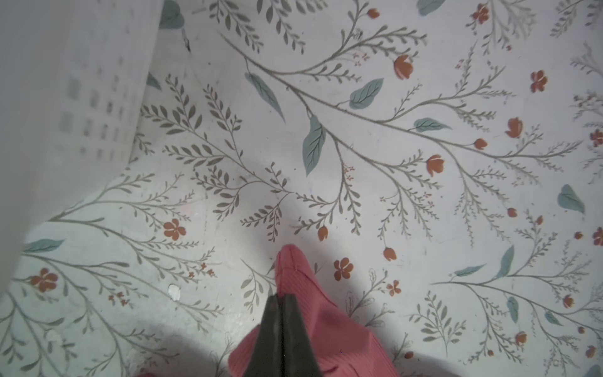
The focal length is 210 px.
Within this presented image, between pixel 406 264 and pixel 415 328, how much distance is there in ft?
0.161

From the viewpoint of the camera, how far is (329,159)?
153mm

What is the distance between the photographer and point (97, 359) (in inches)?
5.81

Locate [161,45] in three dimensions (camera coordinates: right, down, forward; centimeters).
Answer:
(-8.1, -8.7, 13.9)

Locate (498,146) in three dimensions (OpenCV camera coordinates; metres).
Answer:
(0.165, -0.029, 0.163)

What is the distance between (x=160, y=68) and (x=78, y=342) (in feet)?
0.605

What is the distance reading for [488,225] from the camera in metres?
0.166

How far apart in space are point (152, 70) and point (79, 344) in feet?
0.599

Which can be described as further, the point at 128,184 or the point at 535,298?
the point at 535,298

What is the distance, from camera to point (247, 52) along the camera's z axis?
144mm

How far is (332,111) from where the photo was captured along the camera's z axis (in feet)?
0.496

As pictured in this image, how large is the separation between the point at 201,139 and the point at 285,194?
0.222 ft

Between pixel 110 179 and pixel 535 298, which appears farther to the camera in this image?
pixel 535 298

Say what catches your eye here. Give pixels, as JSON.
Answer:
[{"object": "white perforated basket", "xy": [65, 97]}]

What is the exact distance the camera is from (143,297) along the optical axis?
14.8 cm

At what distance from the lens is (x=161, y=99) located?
141 millimetres

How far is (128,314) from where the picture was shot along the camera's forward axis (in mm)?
148
